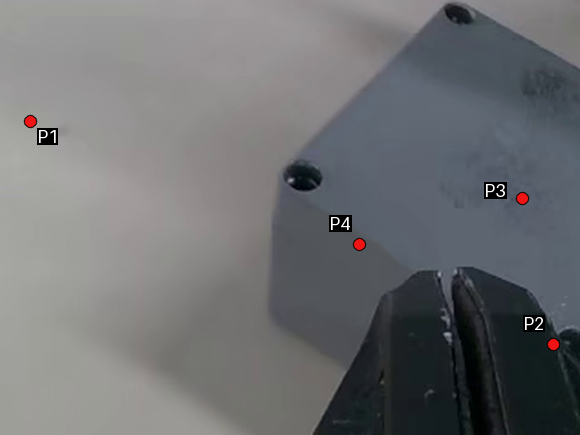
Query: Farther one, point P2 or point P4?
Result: point P4
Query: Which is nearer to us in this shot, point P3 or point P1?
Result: point P3
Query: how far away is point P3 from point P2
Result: about 8.3 centimeters
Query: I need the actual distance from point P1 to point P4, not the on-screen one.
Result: about 12.0 centimeters
